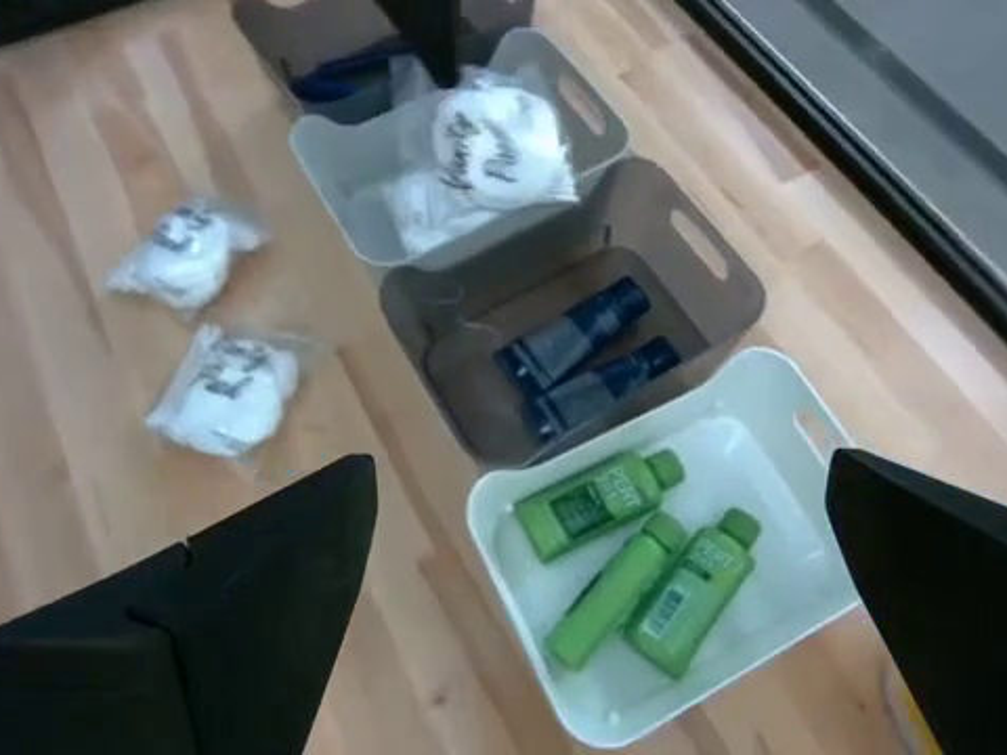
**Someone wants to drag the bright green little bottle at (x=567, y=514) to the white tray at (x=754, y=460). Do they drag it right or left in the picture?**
Right.

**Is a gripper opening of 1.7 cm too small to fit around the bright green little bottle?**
Yes.

